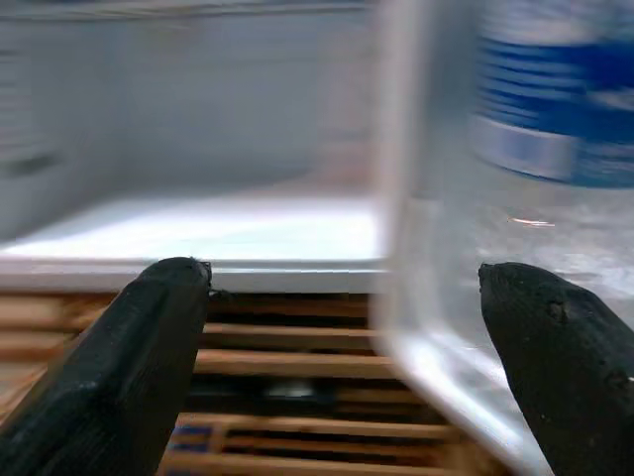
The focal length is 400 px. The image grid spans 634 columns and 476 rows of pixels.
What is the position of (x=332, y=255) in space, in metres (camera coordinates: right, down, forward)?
(0.013, 0.018, 0.327)

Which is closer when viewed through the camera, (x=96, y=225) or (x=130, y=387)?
(x=130, y=387)

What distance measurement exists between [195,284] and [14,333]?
1.096ft

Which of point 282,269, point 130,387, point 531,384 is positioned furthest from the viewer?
point 282,269

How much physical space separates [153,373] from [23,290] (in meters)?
0.370

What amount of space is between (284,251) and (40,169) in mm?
268

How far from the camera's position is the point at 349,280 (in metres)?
0.327

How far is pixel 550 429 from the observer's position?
0.075 m

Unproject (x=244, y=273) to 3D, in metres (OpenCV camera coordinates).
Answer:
(-0.060, 0.033, 0.333)

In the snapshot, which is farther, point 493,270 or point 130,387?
point 493,270

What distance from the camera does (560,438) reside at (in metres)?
0.072

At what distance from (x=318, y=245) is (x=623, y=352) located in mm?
285

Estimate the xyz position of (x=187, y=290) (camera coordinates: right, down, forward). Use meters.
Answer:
(-0.026, 0.011, 0.080)

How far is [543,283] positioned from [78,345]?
0.084 m

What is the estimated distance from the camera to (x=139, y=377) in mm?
62

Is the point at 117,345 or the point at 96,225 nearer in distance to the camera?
the point at 117,345

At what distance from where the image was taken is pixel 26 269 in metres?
0.345

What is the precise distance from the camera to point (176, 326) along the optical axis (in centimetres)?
7.5

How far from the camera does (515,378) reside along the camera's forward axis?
0.085 meters

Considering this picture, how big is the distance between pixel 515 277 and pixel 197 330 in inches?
2.78

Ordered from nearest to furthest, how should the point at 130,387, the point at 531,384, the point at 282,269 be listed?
the point at 130,387
the point at 531,384
the point at 282,269

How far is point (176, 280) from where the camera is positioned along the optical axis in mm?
79

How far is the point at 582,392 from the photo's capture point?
66 millimetres
